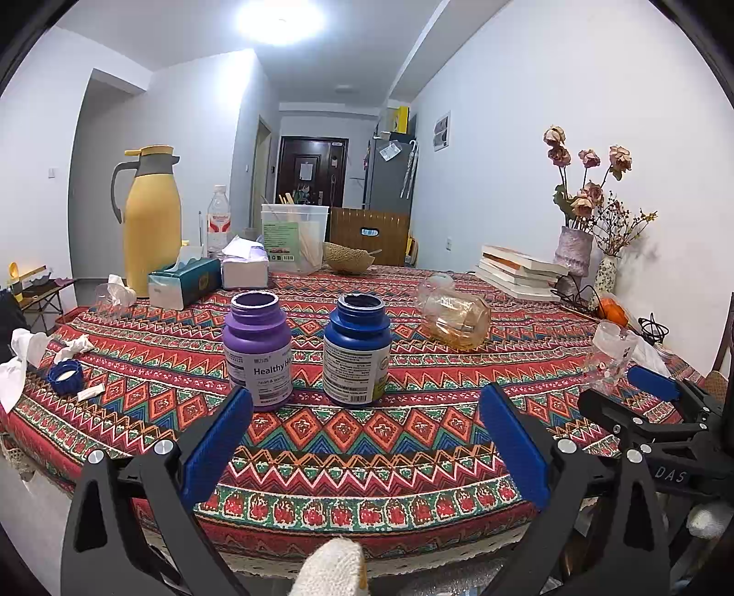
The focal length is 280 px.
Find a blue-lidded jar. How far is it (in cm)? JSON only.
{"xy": [358, 336], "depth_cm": 23.7}
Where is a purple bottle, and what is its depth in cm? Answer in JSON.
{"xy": [256, 336], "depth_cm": 21.1}
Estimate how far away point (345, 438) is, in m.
0.220
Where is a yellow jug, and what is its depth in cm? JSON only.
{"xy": [151, 222], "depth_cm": 40.8}
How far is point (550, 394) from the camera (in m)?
0.288
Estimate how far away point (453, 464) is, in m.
0.195
